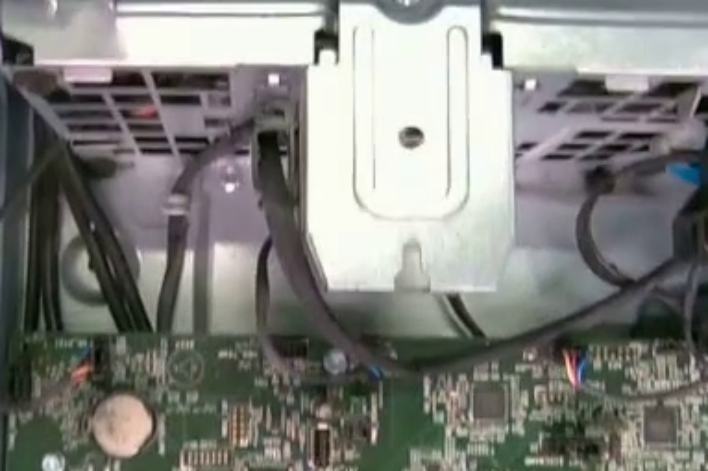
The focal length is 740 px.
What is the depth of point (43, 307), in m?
0.27
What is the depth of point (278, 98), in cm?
19.2
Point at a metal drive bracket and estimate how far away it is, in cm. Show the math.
Pixel: (407, 154)
Endpoints: (307, 107), (511, 107)
Span in pixels = 511 - 307 = 204 px
Physical span ~ 4.8 cm
Distance = focal length * physical span / span in pixels = 740 * 4.8 / 204 = 17.4 cm
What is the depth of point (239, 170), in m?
0.27
